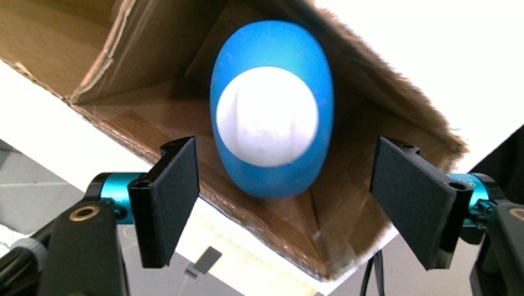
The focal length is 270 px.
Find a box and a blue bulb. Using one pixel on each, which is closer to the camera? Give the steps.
Box: pixel (120, 54), depth ≈ 11.8 cm
Blue bulb: pixel (272, 84), depth ≈ 8.2 cm
Comparison: 8.2 < 11.8
Answer: blue bulb
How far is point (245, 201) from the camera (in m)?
0.145
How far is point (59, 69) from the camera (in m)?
0.133
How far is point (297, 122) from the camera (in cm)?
8.4
